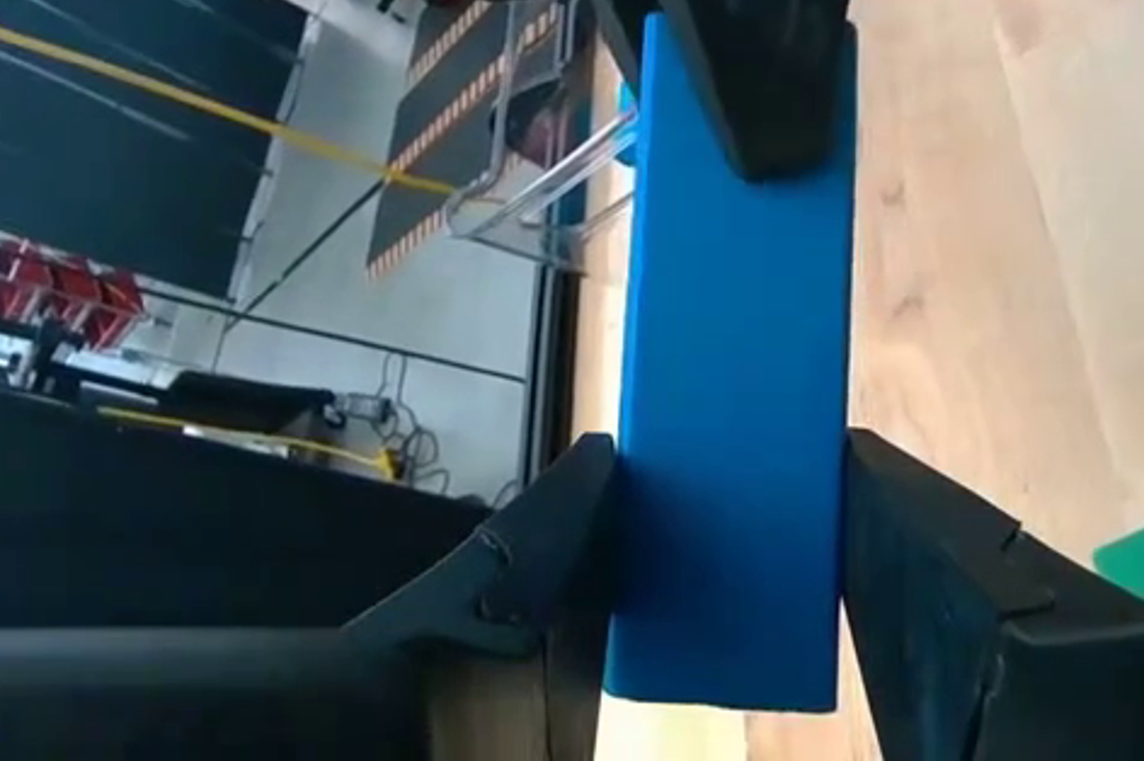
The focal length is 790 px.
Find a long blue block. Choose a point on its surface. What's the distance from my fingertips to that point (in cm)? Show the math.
Where the fingertips would meet: at (726, 470), depth ~ 11.0 cm
Long blue block: at (740, 248), depth ~ 9.8 cm
Ahead = object depth - fingertip depth = 9.8 - 11.0 = -1.2 cm
Right of the fingertips ~ 0.1 cm
Down from the fingertips ~ -3.0 cm
Total distance = sqrt(ahead**2 + right**2 + down**2) = sqrt((-1.2)**2 + 0.1**2 + (-3.0)**2) = 3.2 cm
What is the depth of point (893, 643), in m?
0.081
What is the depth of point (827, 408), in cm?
9.4
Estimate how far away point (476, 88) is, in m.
2.954
